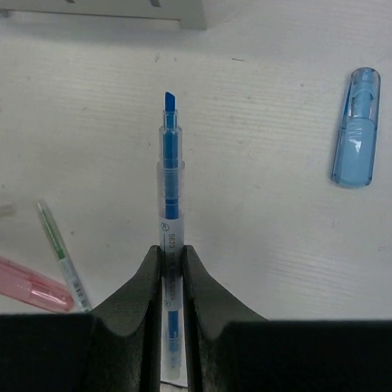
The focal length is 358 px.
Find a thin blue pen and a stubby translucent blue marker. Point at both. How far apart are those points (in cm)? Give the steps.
Thin blue pen: at (168, 162), depth ≈ 12.0 cm
Stubby translucent blue marker: at (358, 140), depth ≈ 25.3 cm
Offset across the image ≈ 13.6 cm
Depth offset = 25.3 − 12.0 = 13.3 cm
Straight-line distance = √(offset across the image² + depth offset²) = √(13.6² + 13.3²) = 19.0 cm
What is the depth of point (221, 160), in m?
0.282
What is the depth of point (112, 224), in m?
0.300
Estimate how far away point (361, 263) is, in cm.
27.4
